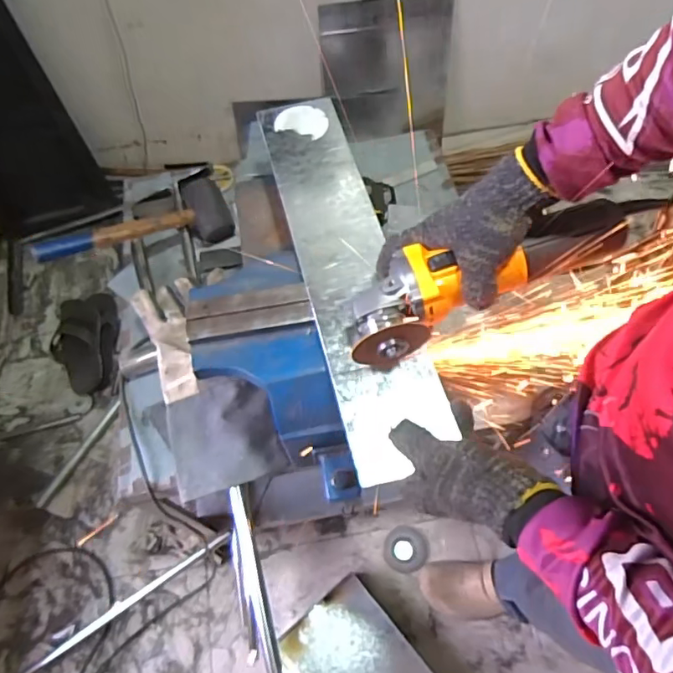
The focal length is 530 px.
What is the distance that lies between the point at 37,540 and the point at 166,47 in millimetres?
1242

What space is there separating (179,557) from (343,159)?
0.93 meters

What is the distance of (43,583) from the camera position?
1164 millimetres

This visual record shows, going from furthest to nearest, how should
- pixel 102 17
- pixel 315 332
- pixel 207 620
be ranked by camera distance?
pixel 102 17 > pixel 207 620 > pixel 315 332

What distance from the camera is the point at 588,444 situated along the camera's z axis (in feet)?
1.48

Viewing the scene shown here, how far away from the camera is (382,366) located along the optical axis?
528 mm

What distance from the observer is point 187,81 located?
1469 mm

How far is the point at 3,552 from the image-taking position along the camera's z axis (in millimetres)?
1180

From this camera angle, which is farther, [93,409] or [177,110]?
[177,110]

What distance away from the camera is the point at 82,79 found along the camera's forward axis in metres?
1.36

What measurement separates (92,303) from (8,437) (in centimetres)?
39.9

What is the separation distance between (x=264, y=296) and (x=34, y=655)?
1.01 metres

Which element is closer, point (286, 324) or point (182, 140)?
point (286, 324)

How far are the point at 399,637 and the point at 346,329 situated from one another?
81.8 centimetres

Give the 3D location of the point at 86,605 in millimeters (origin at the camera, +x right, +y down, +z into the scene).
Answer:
(-532, 573, 1133)

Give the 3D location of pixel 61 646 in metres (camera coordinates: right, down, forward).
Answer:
(-0.543, 0.612, 1.050)

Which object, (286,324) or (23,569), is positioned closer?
(286,324)

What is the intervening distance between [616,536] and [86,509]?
46.62 inches

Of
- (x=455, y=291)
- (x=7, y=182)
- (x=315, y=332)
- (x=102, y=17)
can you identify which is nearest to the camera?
(x=455, y=291)

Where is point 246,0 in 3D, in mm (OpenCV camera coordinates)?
(-225, -841, 1331)

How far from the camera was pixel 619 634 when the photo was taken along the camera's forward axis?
0.33 meters

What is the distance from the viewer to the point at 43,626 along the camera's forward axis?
1.12m

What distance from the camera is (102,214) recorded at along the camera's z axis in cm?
160.4
